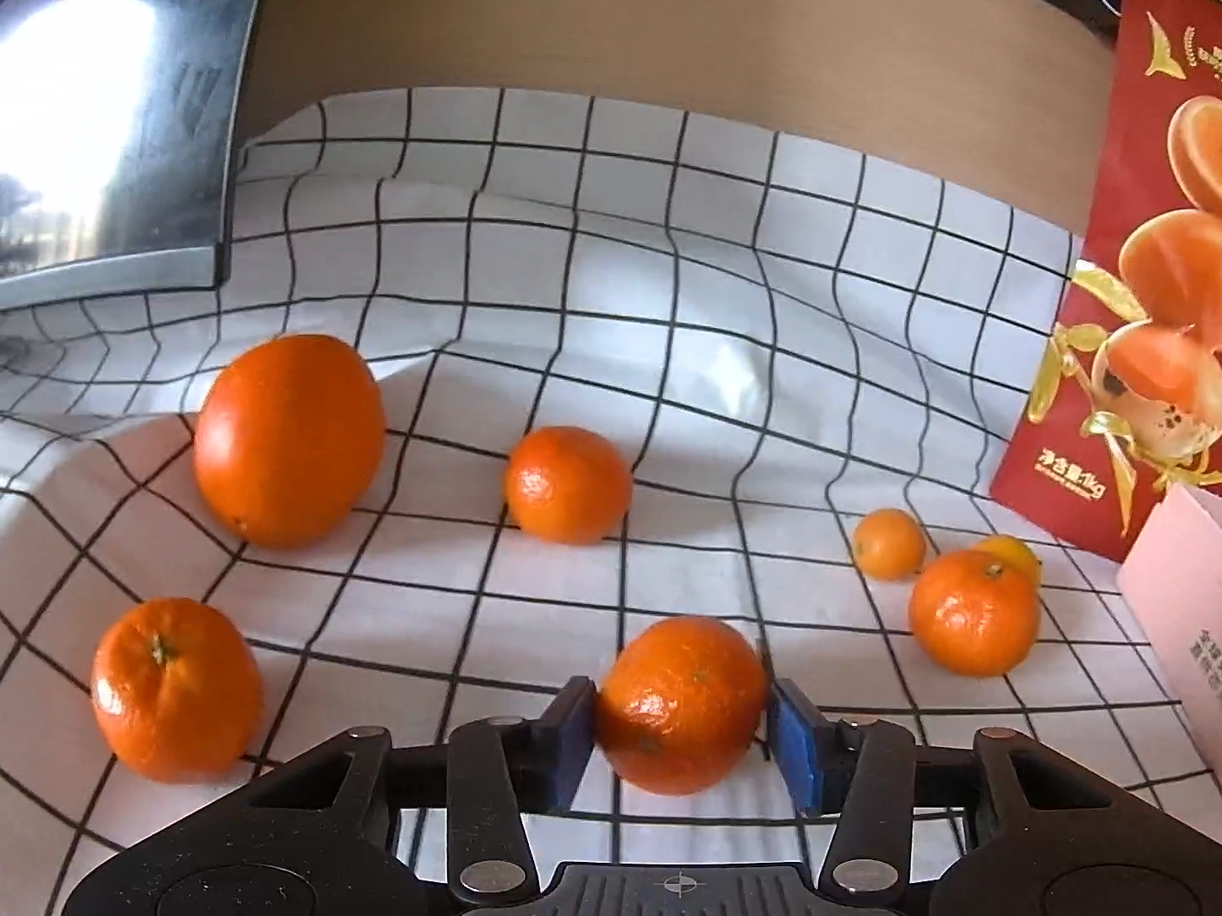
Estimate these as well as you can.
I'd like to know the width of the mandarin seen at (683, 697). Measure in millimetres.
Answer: Around 35mm.
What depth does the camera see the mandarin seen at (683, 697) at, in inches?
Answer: Around 5.0in.
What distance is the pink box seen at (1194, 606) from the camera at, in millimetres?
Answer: Around 211mm.
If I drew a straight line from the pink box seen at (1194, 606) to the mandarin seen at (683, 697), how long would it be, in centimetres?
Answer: Around 24.6cm.
